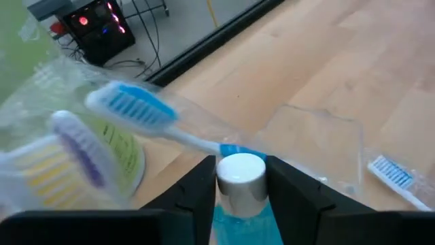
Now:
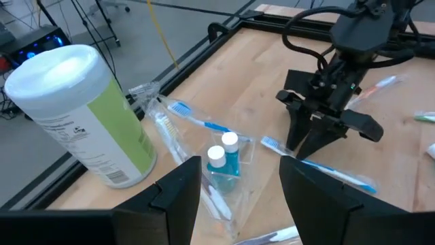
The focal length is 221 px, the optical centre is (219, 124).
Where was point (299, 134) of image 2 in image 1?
out of view
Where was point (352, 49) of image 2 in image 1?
moved
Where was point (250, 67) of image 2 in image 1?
[329, 35]
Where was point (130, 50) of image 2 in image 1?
[178, 21]
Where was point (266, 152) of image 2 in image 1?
hidden
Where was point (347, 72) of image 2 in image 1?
moved
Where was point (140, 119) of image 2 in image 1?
hidden
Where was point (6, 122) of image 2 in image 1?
hidden
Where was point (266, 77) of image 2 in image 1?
[360, 54]
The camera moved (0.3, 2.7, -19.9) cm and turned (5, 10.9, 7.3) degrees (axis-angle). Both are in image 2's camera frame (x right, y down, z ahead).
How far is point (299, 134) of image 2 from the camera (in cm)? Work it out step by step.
In image 1: out of view, so can't triangulate
Estimated depth ~ 37.1 cm
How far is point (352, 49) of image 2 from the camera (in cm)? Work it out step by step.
In image 1: it moved, so can't triangulate
Estimated depth ~ 25.8 cm
